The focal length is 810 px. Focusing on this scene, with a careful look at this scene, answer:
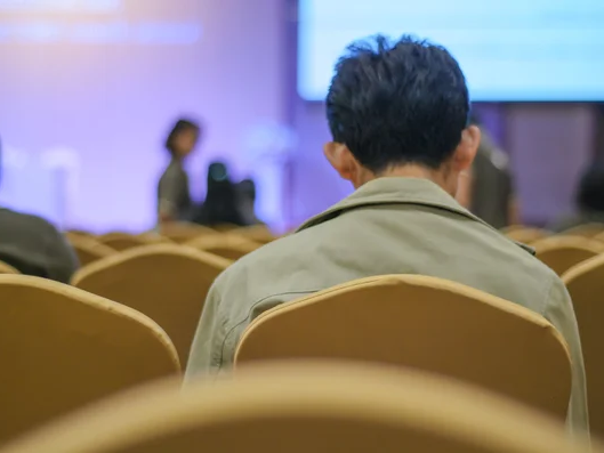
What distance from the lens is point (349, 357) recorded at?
0.83 m

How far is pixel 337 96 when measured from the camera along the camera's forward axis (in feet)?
4.64

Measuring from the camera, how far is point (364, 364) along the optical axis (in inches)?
32.3

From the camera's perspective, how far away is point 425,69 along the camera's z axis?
136cm

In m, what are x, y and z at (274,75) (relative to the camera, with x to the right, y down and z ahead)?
(-0.27, -1.51, 8.11)

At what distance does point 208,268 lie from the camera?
162cm

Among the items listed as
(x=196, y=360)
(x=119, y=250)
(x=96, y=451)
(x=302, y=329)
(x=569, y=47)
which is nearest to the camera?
(x=96, y=451)

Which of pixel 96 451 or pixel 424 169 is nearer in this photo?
pixel 96 451

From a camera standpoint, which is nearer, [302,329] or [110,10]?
[302,329]

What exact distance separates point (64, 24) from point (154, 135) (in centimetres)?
141

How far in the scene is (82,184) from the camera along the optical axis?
8.07m

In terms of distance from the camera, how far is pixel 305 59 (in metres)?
7.47

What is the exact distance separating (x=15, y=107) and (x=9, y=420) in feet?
25.7

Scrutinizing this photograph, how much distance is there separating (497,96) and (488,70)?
0.82 ft

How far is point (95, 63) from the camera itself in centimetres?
813

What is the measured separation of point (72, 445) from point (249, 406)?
85 mm

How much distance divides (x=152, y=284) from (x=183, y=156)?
4.21 metres

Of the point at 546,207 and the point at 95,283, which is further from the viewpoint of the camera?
the point at 546,207

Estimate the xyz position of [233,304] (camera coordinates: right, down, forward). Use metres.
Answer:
(-0.10, 0.11, 1.12)

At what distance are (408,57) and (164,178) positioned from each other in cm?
447

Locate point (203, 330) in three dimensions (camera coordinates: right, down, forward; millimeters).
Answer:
(-143, 151, 1177)

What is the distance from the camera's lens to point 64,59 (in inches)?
319

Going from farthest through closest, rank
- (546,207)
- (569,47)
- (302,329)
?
(546,207) > (569,47) > (302,329)
